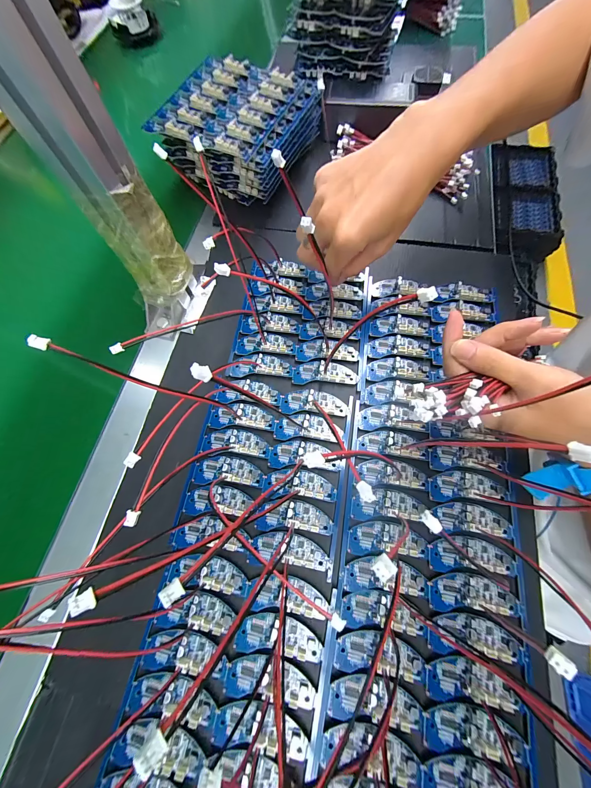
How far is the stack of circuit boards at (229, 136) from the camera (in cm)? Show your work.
Opposite edges: (292, 71), (203, 186)
Physical span ≈ 18.3 cm
Span in pixels = √((292 - 203)² + (186 - 71)²) = 145 px
Focal length ≈ 280 px
Distance = focal length · physical span / span in pixels = 280 · 18.3 / 145 = 35.3 cm
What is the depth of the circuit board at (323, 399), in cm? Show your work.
Opposite edges: (279, 402), (347, 405)
Physical span ≈ 6.6 cm
Span in pixels = √((347 - 279)² + (405 - 402)²) = 68 px
Distance = focal length · physical span / span in pixels = 280 · 6.6 / 68 = 27.2 cm
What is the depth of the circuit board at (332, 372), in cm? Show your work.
Opposite edges: (291, 374), (357, 374)
Physical span ≈ 6.7 cm
Span in pixels = 357 - 291 = 66 px
Distance = focal length · physical span / span in pixels = 280 · 6.7 / 66 = 28.4 cm
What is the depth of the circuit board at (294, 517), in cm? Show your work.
Opposite edges: (256, 522), (332, 527)
Physical span ≈ 6.5 cm
Span in pixels = √((332 - 256)² + (527 - 522)²) = 76 px
Distance = focal length · physical span / span in pixels = 280 · 6.5 / 76 = 23.9 cm
